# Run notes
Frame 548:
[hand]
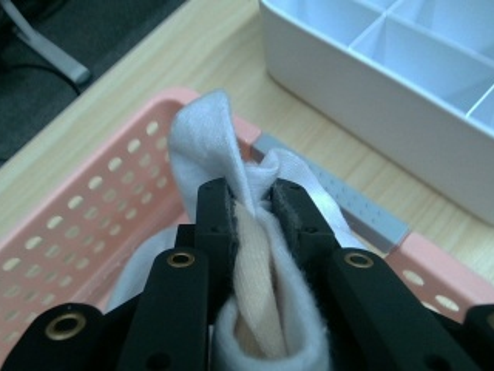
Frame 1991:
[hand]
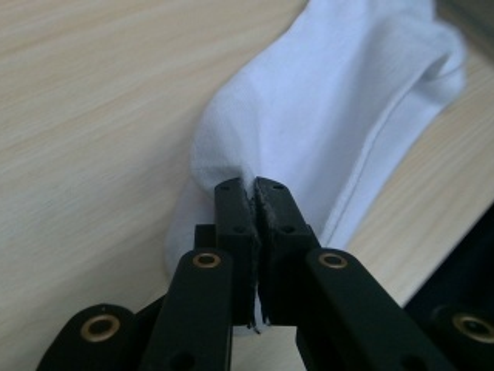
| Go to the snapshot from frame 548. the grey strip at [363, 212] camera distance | 14.7 centimetres |
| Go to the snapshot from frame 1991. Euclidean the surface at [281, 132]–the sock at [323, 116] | 2.6 centimetres |
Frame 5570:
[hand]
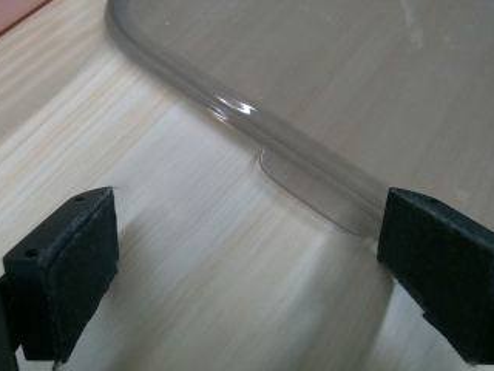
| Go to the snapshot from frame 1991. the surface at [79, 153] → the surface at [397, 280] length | 14.8 centimetres |
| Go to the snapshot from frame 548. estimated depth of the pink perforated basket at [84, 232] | 19.5 centimetres |
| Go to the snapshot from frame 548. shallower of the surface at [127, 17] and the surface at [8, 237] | the surface at [8, 237] |
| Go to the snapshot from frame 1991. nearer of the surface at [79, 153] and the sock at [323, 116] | the surface at [79, 153] |
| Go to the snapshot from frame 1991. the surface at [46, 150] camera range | 13.2 centimetres |
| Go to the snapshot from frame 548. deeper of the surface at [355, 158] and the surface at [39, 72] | the surface at [39, 72] |
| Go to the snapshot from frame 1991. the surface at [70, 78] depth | 14.9 centimetres |
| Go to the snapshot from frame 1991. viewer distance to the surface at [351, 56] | 19.2 centimetres |
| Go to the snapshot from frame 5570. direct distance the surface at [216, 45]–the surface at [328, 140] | 6.0 centimetres |
